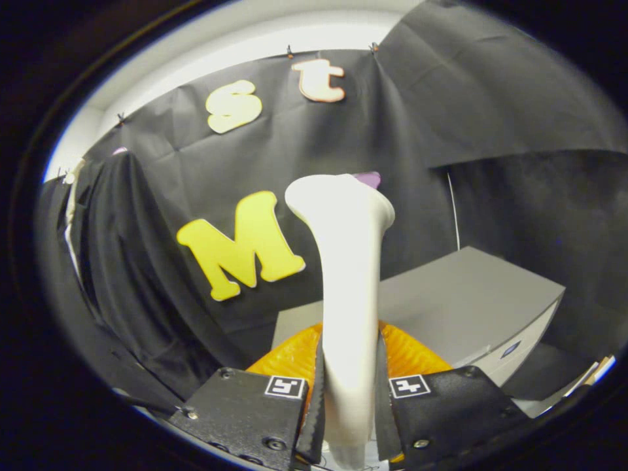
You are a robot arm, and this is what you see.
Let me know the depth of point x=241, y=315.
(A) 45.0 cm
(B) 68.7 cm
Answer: B
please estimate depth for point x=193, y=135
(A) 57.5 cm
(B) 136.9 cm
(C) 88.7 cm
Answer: A
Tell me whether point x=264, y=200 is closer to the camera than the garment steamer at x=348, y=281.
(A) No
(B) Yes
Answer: A
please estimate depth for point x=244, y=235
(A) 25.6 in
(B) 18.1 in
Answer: A
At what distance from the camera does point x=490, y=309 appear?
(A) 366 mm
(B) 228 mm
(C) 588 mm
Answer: B
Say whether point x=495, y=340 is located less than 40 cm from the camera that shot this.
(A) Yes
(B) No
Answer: A
